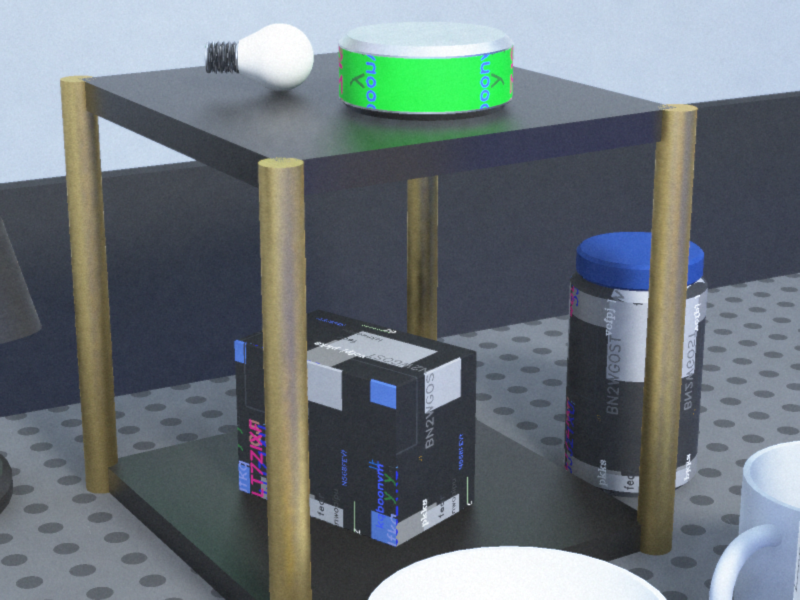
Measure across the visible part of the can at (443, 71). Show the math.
True span ≈ 8.3 cm
Endpoints: (339, 71), (512, 71)
Span in the image = 512 - 339 = 173 px
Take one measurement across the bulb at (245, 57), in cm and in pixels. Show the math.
True span ≈ 5.5 cm
Endpoints: (205, 57), (313, 57)
Span in the image = 313 - 205 = 108 px
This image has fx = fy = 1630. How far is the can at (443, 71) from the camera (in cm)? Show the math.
Depth = focal length × true span / span in the image = 1630 × 8.3 / 173 = 78.2 cm
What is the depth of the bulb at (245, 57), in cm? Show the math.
Depth = focal length × true span / span in the image = 1630 × 5.5 / 108 = 83.0 cm
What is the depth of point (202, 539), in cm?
84.6
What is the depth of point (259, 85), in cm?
85.3
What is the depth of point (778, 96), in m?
1.504
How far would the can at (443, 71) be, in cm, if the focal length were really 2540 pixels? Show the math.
Depth = focal length × true span / span in the image = 2540 × 8.3 / 173 = 121.9 cm
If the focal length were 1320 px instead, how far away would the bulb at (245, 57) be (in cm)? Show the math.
Depth = focal length × true span / span in the image = 1320 × 5.5 / 108 = 67.2 cm
